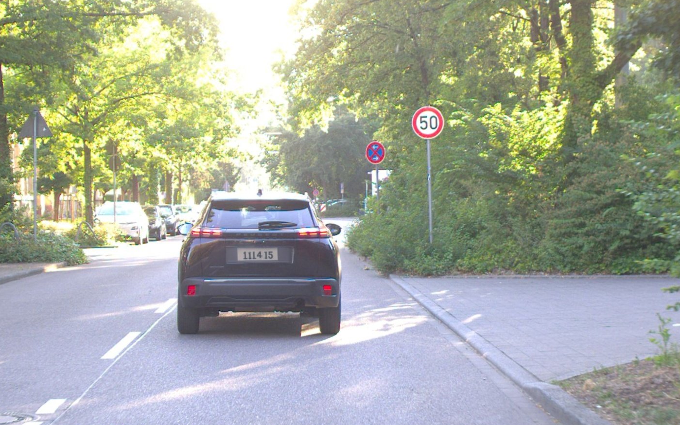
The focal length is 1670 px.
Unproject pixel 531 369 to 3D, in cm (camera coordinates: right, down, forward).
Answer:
(163, 133, 1422)

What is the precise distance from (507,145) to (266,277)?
1640 centimetres

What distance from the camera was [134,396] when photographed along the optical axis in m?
12.6

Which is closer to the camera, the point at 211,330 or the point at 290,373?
the point at 290,373

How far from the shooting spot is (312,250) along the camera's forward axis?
17087 mm

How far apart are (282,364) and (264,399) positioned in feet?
8.21

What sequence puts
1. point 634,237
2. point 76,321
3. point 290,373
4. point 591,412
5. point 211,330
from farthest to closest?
1. point 634,237
2. point 76,321
3. point 211,330
4. point 290,373
5. point 591,412

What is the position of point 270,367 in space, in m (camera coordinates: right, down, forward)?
(-0.63, 1.38, 14.90)

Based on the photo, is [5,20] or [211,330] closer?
[211,330]

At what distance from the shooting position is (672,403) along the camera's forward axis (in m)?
10.9

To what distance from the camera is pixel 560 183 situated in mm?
31847

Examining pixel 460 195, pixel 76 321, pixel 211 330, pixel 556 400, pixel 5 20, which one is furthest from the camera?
pixel 5 20

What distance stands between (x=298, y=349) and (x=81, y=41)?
23.6 meters

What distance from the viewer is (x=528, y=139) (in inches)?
1225

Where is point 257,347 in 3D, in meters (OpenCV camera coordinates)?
(-0.82, 1.34, 16.65)

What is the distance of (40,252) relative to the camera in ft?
124

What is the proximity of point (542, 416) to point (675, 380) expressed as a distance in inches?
43.7

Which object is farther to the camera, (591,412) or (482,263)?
(482,263)

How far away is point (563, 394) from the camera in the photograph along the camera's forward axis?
12075mm

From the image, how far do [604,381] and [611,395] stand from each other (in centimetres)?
123

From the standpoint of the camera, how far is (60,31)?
138 feet

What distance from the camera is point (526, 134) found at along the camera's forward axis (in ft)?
102

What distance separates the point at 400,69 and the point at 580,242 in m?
21.4
